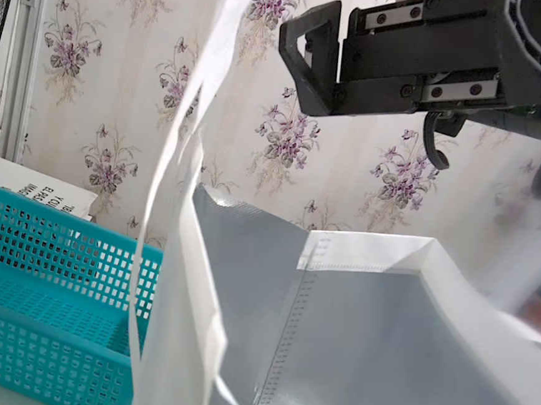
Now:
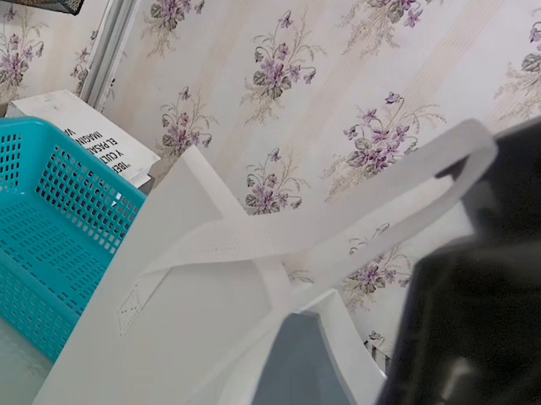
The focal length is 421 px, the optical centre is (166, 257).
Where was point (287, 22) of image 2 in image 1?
[181, 47]
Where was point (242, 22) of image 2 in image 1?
[141, 55]
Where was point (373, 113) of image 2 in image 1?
[275, 109]
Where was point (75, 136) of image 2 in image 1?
[13, 190]
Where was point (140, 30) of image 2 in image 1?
[44, 81]
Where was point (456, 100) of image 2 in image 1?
hidden
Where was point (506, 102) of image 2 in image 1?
hidden
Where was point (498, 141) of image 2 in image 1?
moved
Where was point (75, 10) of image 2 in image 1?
out of view
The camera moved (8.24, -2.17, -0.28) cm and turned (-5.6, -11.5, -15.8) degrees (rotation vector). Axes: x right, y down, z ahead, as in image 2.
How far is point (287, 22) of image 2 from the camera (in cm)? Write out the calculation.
Match in image 1: (181, 47)
Lens distortion: small, but non-square pixels can throw off triangulation
Depth ≈ 72.0 cm
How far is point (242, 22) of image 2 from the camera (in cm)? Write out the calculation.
Match in image 1: (141, 55)
Lens distortion: small, but non-square pixels can throw off triangulation
Depth ≈ 74.8 cm
